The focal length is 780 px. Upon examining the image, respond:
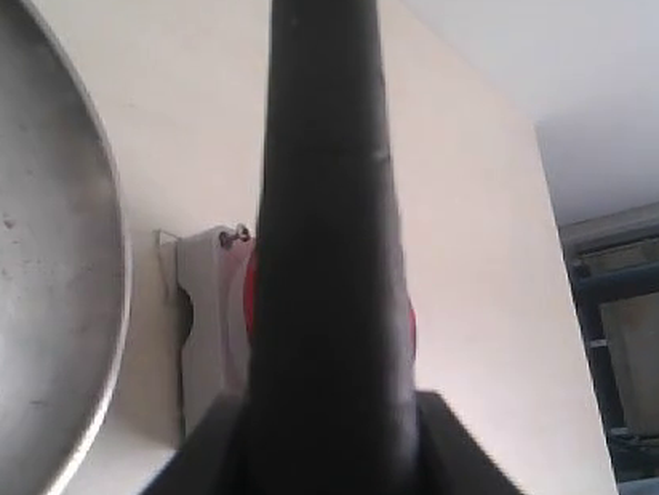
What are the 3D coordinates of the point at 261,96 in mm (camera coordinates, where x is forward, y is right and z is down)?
(410, -36, -79)

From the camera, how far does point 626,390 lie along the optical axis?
362.9 centimetres

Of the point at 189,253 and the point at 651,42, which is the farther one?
the point at 651,42

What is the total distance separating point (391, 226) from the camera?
3.97 inches

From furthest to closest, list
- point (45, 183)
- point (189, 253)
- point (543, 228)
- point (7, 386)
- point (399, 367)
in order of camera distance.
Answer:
point (543, 228), point (189, 253), point (45, 183), point (7, 386), point (399, 367)

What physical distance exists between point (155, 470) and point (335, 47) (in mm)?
209

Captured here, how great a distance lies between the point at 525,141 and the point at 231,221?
0.628 metres

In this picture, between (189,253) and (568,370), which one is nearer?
(189,253)

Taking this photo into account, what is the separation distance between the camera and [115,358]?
25.2 cm

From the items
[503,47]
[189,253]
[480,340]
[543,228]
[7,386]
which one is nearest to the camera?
[7,386]

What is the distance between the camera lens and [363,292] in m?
0.094

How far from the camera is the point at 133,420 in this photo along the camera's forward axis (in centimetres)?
27.6

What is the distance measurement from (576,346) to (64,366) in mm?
719

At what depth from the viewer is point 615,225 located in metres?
1.427

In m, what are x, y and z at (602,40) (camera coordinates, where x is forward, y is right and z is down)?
(0.781, 0.270, -0.204)

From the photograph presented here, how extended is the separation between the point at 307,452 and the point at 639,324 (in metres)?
3.831

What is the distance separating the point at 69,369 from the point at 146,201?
0.087 m

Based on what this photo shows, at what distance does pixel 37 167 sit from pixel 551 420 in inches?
22.53

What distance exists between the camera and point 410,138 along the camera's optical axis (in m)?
0.586

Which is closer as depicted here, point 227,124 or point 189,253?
point 189,253

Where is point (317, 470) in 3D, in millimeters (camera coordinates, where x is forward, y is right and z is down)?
(86, -1, 24)

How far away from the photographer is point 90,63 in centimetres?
30.3

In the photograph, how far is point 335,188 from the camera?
9.9 centimetres
